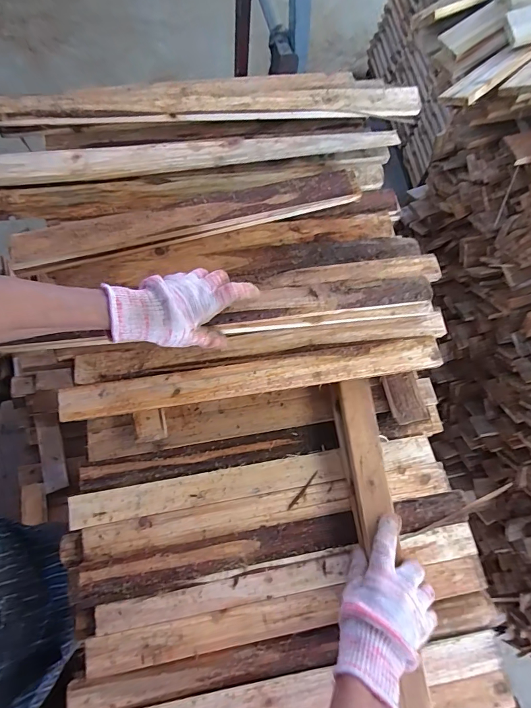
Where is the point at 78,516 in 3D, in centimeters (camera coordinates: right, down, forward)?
(-23.9, 20.8, 46.3)

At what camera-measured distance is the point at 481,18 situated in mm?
863

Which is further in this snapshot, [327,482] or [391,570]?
[327,482]

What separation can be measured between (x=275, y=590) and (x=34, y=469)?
112.4 centimetres

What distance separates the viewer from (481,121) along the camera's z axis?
0.896 m

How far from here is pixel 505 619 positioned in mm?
1392

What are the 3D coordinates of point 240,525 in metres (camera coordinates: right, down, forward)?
(-0.032, 0.222, 0.478)

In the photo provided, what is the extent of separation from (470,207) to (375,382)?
3.181 feet

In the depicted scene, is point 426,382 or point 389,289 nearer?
point 389,289

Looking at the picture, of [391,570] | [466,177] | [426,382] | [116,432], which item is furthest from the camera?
[466,177]

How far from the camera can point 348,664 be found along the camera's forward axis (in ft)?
1.192

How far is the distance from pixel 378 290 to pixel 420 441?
225 millimetres

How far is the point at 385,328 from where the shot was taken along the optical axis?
1.731ft

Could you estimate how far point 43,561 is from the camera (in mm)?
664

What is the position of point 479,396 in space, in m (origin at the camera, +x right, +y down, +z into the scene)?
(0.743, 0.152, 1.348)

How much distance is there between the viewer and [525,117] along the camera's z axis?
0.888 m

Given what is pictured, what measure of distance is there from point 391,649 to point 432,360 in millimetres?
341

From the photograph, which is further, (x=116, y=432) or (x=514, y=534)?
(x=514, y=534)

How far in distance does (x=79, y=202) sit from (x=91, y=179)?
39 millimetres

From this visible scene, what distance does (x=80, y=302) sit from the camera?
39.2 centimetres

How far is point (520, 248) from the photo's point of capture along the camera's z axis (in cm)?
108.8

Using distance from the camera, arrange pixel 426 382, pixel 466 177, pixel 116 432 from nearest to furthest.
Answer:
pixel 116 432 < pixel 426 382 < pixel 466 177

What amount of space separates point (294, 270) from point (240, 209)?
0.110 m
